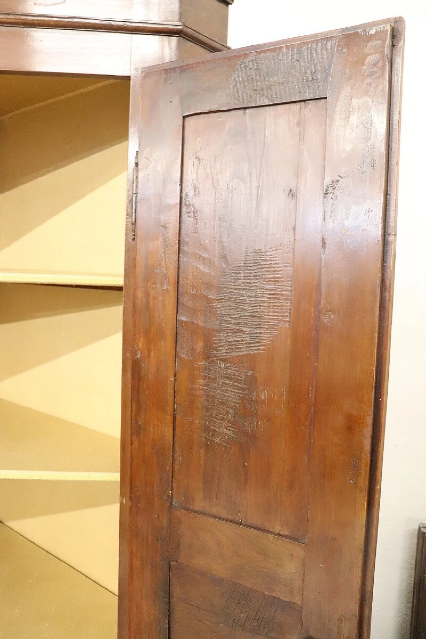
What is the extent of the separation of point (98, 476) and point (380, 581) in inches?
32.5

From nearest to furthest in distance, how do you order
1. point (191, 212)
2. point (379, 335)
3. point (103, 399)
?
point (379, 335), point (191, 212), point (103, 399)

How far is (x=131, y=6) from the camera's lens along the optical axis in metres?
1.13

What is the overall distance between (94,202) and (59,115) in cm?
33

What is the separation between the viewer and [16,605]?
155 cm

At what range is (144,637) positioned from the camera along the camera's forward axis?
3.86ft

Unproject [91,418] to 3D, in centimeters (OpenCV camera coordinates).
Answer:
(-38, 31, 169)

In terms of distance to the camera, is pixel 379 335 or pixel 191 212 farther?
pixel 191 212

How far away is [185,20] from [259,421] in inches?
33.3

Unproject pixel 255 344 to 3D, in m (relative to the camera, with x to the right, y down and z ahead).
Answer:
(0.08, 0.05, 1.02)

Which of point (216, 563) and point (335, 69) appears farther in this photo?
point (216, 563)

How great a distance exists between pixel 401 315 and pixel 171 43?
86 centimetres

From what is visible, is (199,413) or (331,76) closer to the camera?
(331,76)

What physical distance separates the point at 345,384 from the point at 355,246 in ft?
0.77

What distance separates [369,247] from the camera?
2.93ft

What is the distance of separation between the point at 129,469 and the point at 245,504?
28 cm

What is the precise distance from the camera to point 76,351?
1723 mm

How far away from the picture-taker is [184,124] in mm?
1067

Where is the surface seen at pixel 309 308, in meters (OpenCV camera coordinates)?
(0.17, -0.02, 0.96)

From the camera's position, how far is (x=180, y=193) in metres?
1.08

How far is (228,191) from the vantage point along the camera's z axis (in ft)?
3.39

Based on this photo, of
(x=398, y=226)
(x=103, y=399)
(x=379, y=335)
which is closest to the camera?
(x=379, y=335)

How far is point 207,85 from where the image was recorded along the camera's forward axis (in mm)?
1033
